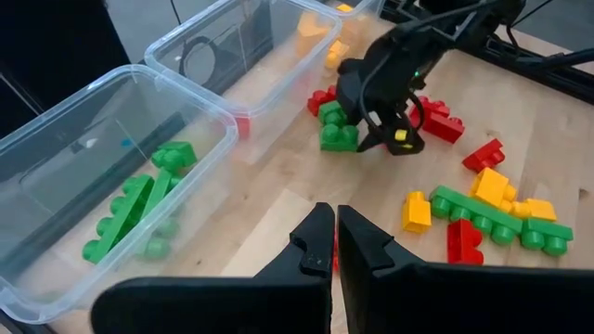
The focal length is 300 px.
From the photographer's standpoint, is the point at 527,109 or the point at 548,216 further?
the point at 527,109

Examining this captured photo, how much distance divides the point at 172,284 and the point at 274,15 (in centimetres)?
56.6

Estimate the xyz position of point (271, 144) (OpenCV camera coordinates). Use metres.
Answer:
(-0.047, -0.043, 0.508)

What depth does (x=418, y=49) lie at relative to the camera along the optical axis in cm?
31.8

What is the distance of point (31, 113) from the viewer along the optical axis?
4.131ft

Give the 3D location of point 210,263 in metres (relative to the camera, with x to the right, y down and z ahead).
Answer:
(-0.119, 0.124, 0.399)

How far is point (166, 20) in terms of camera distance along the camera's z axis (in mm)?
2014

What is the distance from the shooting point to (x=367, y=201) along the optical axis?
1.519 ft

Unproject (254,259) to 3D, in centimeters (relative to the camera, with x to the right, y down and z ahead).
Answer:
(-6.0, 12.1, 40.6)

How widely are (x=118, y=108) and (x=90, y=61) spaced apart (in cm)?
133.1

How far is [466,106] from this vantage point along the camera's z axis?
0.59 metres

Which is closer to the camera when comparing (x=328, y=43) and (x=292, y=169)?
(x=328, y=43)

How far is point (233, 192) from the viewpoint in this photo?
1.500 ft

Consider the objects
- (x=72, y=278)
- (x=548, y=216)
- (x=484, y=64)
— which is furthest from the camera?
(x=484, y=64)

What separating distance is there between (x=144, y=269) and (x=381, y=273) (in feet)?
1.18

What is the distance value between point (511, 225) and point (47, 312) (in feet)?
1.75

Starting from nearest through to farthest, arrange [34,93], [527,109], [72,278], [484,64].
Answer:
[72,278]
[527,109]
[484,64]
[34,93]

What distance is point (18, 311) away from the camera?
23.0 cm

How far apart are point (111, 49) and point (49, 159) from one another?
4.713 feet

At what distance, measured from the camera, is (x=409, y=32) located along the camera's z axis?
30.0cm

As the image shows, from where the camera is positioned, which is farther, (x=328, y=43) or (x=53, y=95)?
(x=53, y=95)

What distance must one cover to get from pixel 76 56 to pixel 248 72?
3.934 ft

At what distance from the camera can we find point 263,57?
0.62m
